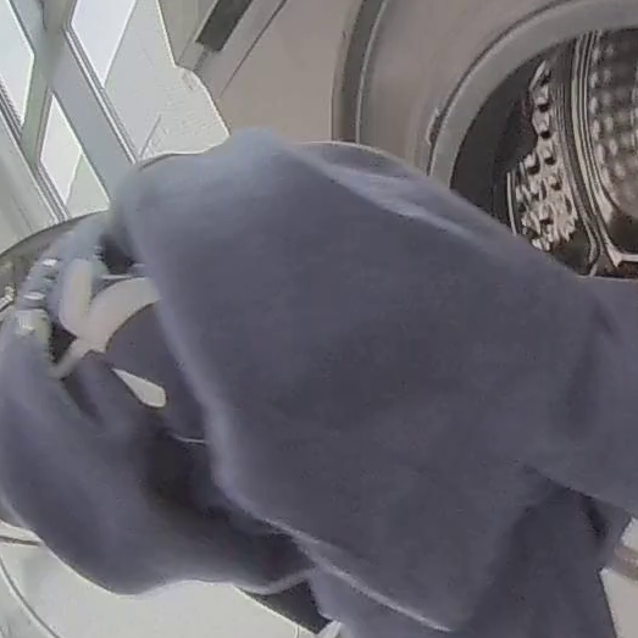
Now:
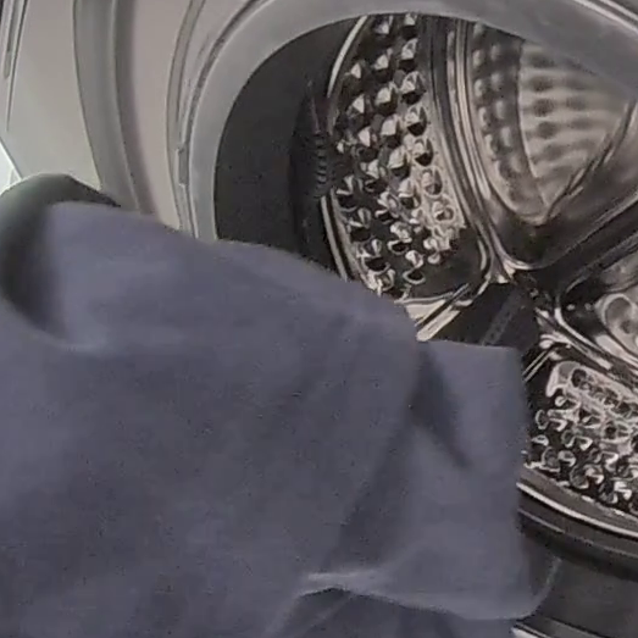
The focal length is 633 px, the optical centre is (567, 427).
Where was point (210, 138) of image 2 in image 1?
[467, 104]
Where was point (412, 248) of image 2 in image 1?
[537, 236]
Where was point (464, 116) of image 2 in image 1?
[581, 126]
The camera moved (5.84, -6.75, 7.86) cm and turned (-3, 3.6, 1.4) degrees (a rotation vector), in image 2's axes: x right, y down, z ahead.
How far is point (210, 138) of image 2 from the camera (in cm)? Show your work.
Match in image 1: (467, 104)
Lens distortion: too large to triangulate
Depth ≈ 20.0 cm
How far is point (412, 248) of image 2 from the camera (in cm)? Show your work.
Match in image 1: (537, 236)
Lens distortion: too large to triangulate
Depth ≈ 52.4 cm
